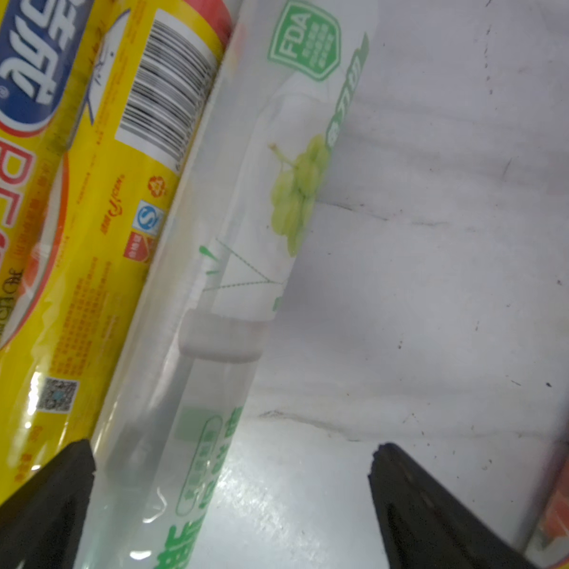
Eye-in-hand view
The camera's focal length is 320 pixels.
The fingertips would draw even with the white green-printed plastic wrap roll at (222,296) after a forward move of 0.021 metres.
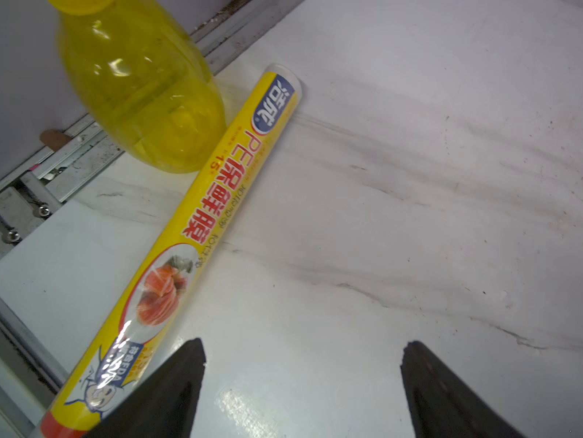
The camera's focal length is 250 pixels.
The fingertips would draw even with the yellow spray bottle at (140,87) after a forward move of 0.095 metres.
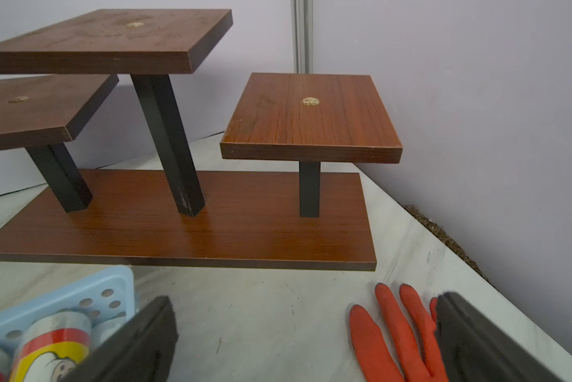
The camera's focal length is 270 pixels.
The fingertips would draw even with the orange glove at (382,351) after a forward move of 0.081 metres.
